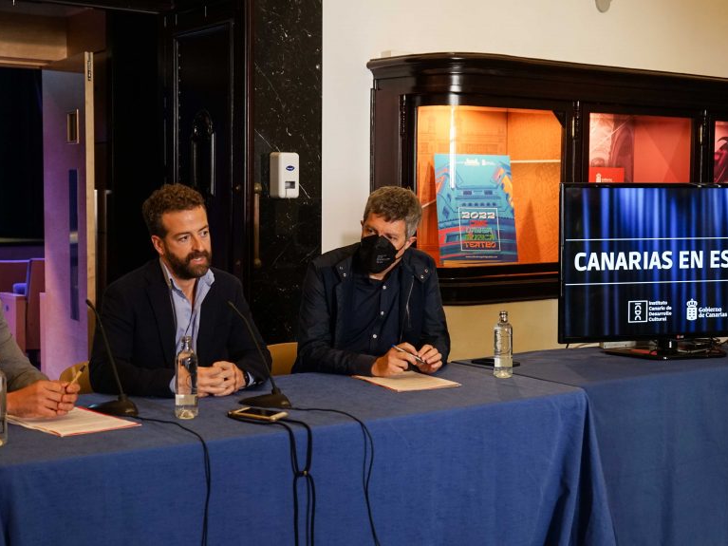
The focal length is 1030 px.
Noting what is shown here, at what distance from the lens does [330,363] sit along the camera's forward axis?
12.2 feet

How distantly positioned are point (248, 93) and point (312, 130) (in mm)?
468

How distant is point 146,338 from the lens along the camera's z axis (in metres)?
3.52

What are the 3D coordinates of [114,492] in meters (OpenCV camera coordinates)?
(-0.61, 0.54, 2.51)

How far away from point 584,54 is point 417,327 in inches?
128

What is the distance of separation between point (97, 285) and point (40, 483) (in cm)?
416

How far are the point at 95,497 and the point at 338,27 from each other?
3.68 m

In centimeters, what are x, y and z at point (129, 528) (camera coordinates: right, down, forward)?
(-58, 64, 254)

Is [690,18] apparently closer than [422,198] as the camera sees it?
No

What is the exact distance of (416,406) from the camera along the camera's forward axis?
3162mm

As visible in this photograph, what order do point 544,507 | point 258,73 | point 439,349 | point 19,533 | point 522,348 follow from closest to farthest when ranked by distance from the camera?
point 19,533, point 544,507, point 439,349, point 258,73, point 522,348

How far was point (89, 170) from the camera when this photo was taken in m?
6.19

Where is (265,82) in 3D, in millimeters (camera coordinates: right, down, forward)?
(-505, -976, 5236)

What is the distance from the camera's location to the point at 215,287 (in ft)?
12.1

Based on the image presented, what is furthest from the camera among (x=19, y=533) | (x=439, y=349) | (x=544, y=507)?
(x=439, y=349)

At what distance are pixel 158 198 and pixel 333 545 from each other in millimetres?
1350

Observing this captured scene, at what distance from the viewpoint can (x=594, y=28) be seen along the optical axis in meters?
6.75

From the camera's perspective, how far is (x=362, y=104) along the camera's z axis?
18.9 ft

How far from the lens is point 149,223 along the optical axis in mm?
3543

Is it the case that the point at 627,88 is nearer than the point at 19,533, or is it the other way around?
the point at 19,533

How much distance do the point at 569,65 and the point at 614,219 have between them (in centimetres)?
228

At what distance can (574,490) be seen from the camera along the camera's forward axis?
3394 millimetres

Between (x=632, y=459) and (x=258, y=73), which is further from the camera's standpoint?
(x=258, y=73)
